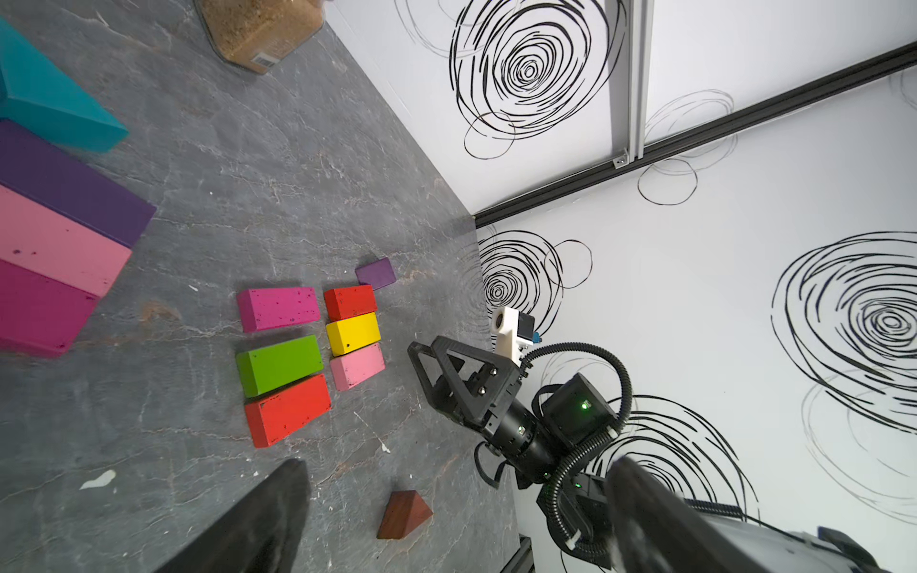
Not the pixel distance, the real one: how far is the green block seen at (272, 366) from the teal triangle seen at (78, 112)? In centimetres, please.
16.3 centimetres

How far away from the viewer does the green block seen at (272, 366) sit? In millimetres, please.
233 millimetres

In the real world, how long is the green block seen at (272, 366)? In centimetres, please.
5.9 centimetres

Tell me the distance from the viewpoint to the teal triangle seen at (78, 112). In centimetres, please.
15.7 centimetres

